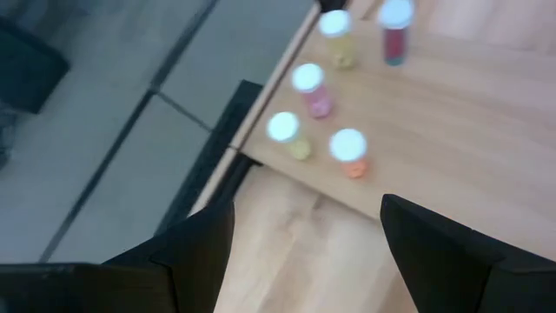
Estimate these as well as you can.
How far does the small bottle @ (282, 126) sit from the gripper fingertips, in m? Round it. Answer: 0.14 m.
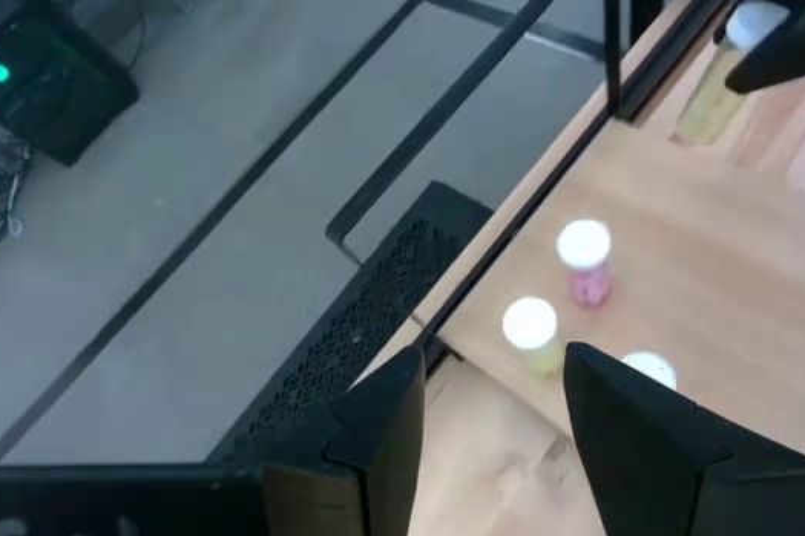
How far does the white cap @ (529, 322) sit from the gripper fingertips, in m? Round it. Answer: 0.13 m.
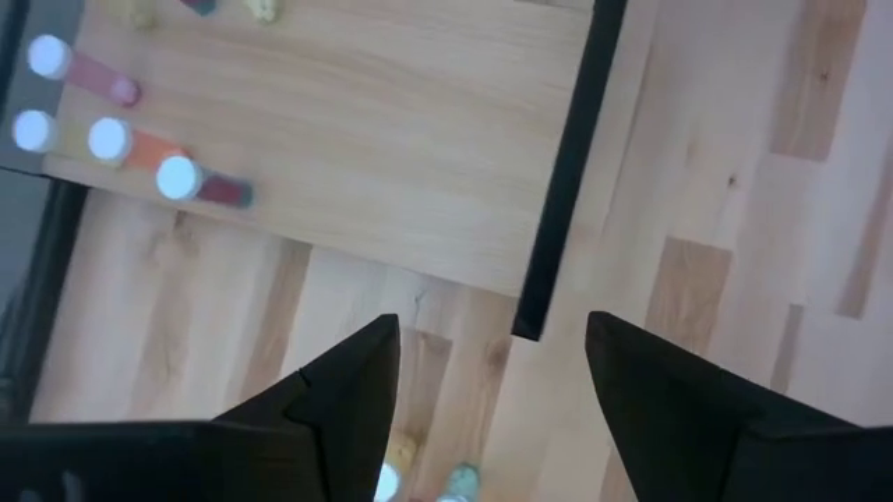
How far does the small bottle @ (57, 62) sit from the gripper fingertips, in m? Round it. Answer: 0.35 m.
